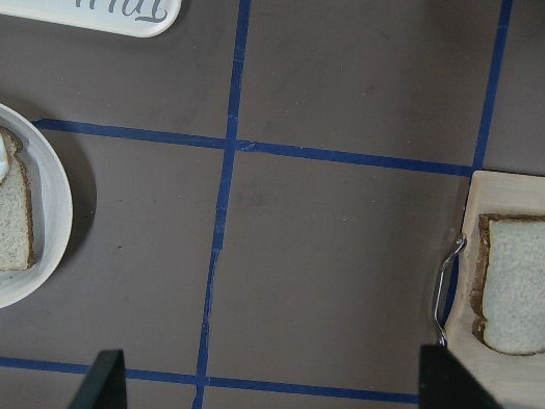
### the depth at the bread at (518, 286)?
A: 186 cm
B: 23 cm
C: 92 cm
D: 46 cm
D

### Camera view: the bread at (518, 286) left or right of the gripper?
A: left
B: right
B

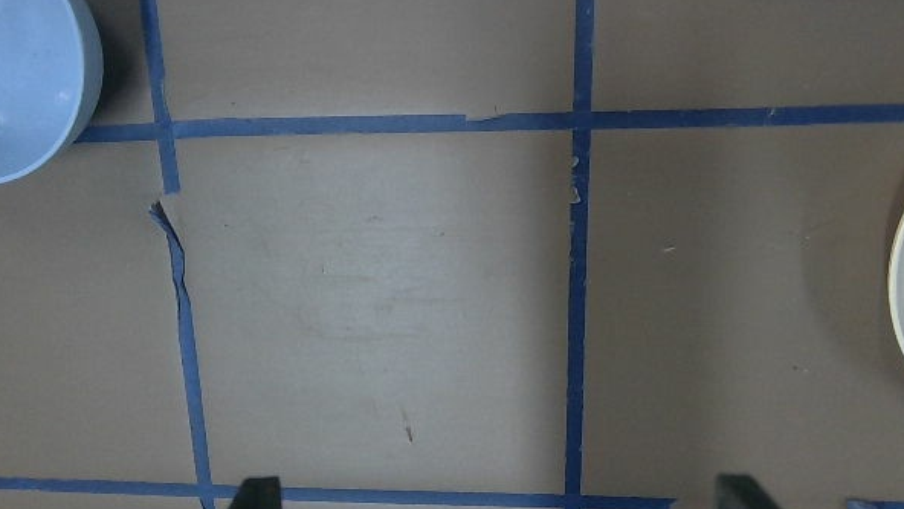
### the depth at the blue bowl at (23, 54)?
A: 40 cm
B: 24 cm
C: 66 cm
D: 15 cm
A

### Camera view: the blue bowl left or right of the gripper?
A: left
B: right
A

